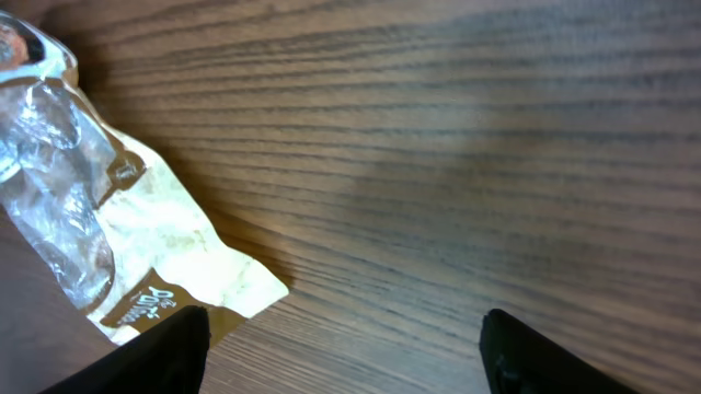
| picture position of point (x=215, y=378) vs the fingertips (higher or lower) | Lower. |
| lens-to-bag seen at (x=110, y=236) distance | 20.1cm. |
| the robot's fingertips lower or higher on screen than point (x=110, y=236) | Lower. |
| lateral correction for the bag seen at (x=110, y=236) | Left: 13.6cm. |
